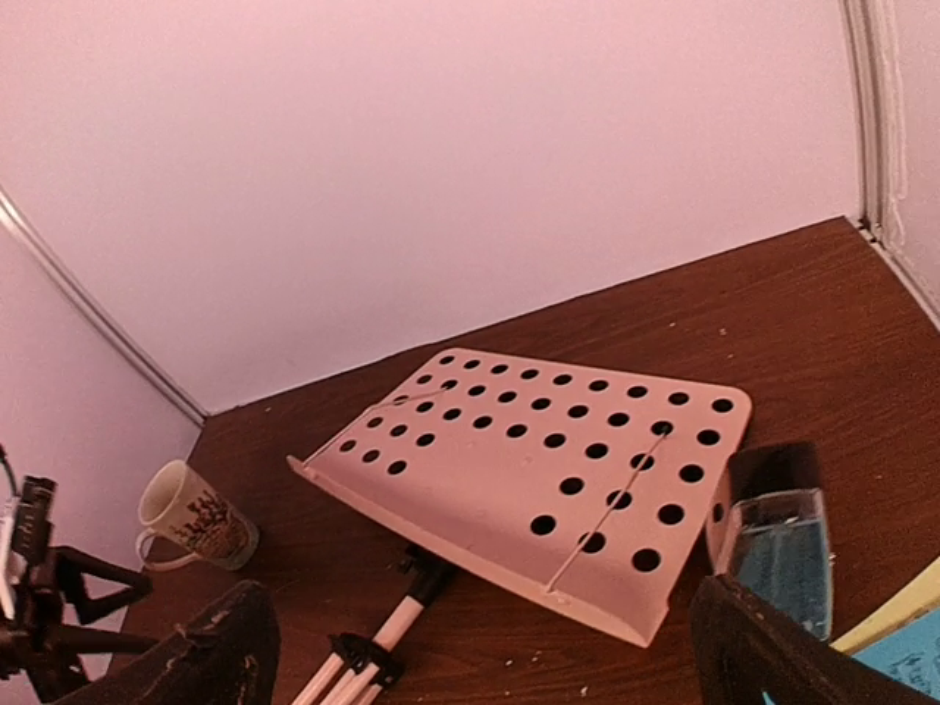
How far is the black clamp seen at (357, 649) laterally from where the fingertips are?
Left 100 mm.
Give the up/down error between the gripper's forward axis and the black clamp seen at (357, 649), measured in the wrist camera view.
Down 279 mm.
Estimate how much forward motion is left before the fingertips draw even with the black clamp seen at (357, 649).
162 mm.
